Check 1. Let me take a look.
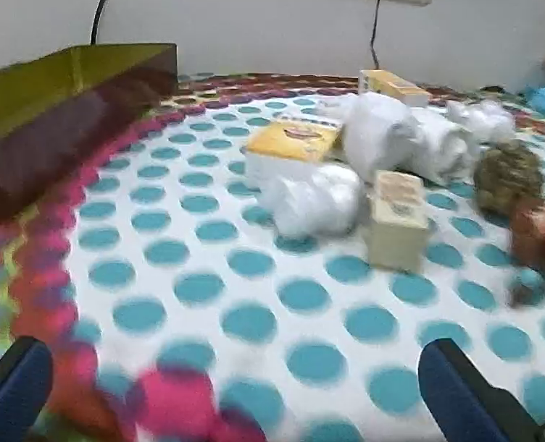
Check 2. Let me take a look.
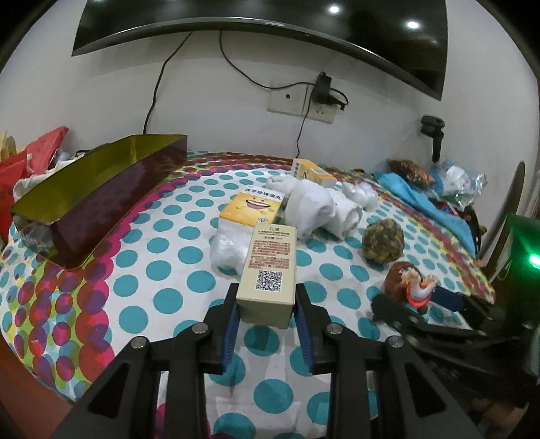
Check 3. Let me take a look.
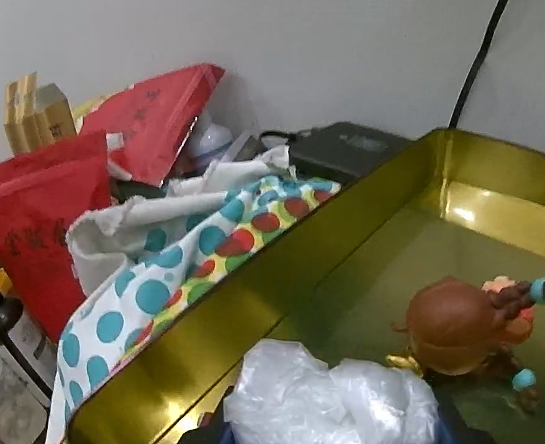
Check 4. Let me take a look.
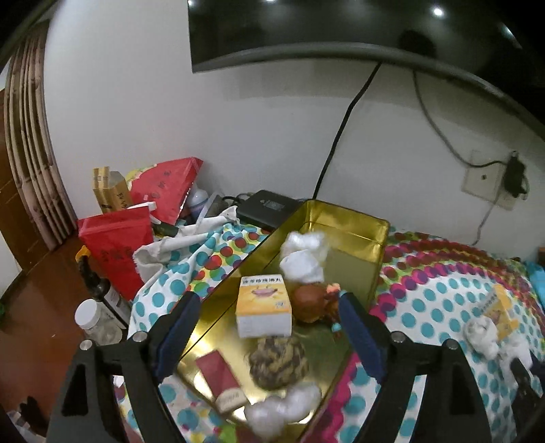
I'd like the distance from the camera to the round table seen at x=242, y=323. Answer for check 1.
193mm.
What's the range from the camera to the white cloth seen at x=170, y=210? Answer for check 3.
307mm.
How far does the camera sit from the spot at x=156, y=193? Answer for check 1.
290mm.
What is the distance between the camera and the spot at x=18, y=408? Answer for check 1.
81mm.
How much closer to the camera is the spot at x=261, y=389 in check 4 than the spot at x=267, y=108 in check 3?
304mm.
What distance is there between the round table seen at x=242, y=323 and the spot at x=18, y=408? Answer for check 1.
120mm.
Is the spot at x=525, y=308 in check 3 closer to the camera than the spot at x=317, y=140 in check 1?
Yes.
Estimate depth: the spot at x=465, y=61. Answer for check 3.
313mm.
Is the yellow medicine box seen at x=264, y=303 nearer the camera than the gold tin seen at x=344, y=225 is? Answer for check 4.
Yes.
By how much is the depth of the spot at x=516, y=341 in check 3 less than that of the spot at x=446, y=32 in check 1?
425mm.
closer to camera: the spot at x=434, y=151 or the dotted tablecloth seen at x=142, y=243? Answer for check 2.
The dotted tablecloth seen at x=142, y=243.
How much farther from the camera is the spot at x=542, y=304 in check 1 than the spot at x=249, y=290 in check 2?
103mm.
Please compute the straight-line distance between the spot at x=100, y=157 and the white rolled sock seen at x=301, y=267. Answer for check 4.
1040mm.
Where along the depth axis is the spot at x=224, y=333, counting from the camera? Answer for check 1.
186mm.
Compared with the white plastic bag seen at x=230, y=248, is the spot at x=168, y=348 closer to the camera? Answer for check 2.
Yes.
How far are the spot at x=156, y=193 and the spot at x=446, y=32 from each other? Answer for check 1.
496mm.
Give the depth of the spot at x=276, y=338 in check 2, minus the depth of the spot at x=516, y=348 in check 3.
-27mm.
